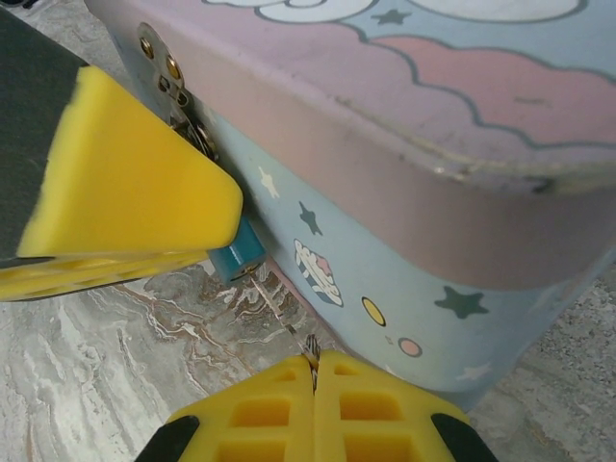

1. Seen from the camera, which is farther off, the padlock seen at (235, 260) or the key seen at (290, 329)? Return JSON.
{"result": "key"}
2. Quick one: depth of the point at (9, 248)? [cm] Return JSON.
{"result_cm": 5.4}
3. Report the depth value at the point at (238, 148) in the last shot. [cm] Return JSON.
{"result_cm": 8.3}
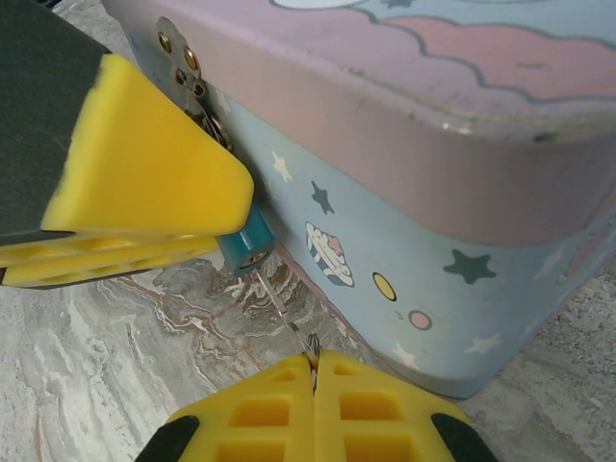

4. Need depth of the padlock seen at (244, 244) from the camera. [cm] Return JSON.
{"result_cm": 8.6}
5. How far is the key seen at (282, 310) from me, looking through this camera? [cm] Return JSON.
{"result_cm": 16.1}
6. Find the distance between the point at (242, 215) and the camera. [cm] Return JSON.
{"result_cm": 8.3}
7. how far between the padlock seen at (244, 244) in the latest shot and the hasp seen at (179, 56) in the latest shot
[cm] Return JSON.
{"result_cm": 4.8}
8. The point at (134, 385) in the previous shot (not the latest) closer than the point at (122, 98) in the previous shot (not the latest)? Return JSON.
{"result": false}
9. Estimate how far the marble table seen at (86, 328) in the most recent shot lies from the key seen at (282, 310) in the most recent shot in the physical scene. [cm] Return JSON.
{"result_cm": 10.6}
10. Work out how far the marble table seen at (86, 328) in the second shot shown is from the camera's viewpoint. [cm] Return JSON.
{"result_cm": 18.8}
